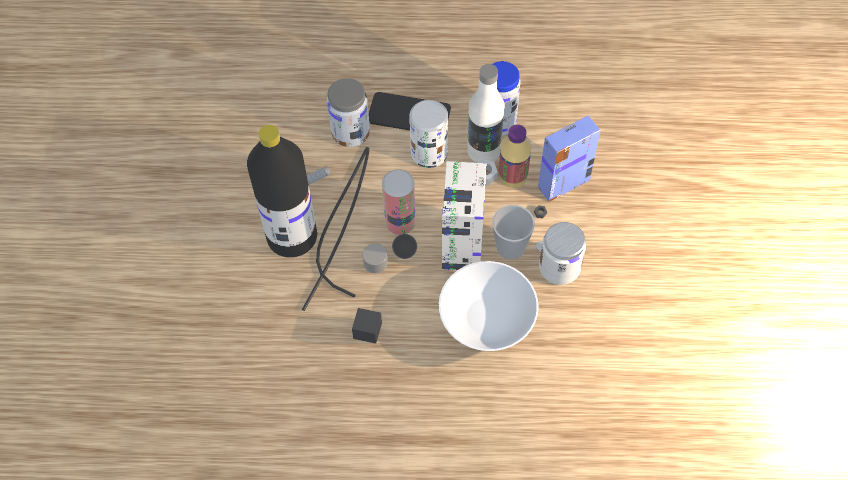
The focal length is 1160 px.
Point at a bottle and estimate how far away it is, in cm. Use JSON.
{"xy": [485, 117], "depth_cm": 194.1}
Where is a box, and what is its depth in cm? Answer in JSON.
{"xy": [568, 158], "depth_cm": 192.7}
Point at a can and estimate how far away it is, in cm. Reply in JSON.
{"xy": [429, 133], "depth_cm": 196.2}
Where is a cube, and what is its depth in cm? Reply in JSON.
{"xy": [367, 325], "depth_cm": 187.0}
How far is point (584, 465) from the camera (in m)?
1.793
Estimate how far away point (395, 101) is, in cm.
212.3
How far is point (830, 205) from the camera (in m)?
2.015
